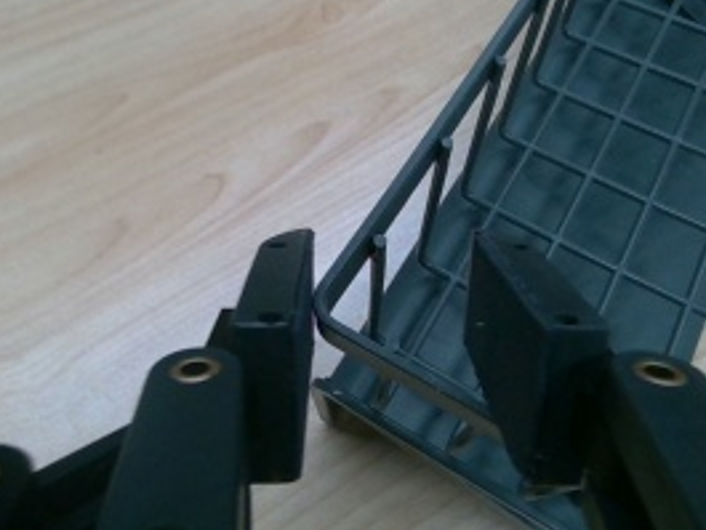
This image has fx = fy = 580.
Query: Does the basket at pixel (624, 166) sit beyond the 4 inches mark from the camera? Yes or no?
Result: Yes
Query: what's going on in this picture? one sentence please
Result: a robot gripper with two dark fingers is open around the corner of a dark wire rack with a tray under it, on a light wood-grain surface.
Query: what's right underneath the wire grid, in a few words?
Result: a dark tray
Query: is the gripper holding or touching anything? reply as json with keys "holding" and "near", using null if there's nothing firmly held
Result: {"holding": null, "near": "corner of the dark wire rack"}
